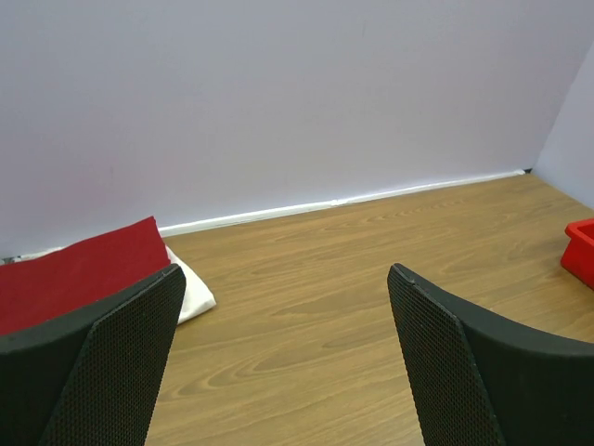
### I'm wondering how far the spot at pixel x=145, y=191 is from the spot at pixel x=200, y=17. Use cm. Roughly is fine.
30

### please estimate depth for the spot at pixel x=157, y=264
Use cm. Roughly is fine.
51

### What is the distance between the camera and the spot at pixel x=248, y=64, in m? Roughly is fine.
0.58

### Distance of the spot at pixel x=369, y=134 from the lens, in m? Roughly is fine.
0.73

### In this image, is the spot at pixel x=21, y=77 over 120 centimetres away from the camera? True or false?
false

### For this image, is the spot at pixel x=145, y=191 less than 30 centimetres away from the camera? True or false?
false

